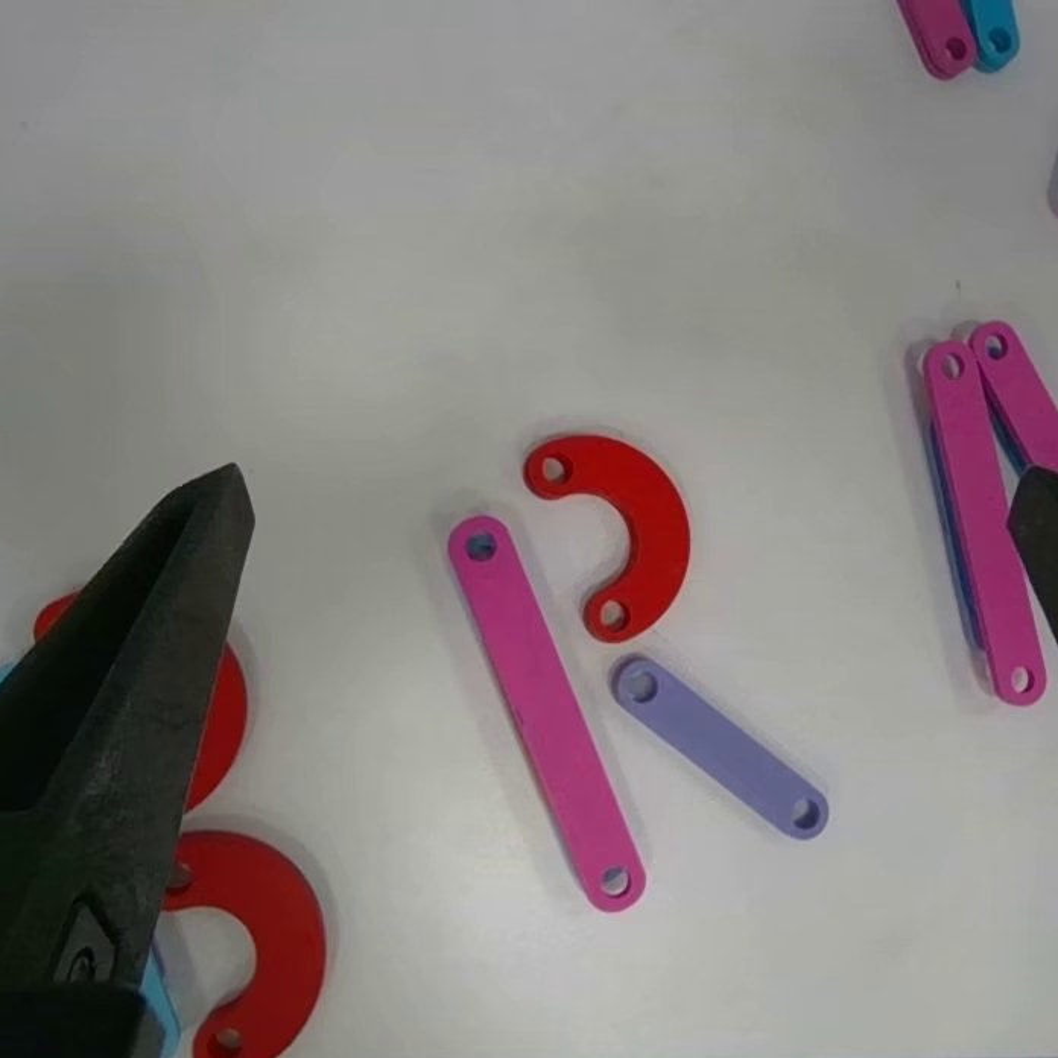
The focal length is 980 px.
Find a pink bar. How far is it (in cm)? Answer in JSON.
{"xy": [487, 564], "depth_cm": 30.3}
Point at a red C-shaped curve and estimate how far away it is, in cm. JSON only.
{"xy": [595, 465], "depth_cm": 31.9}
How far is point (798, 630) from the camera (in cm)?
33.6
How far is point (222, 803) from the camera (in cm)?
29.1
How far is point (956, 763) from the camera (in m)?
0.34
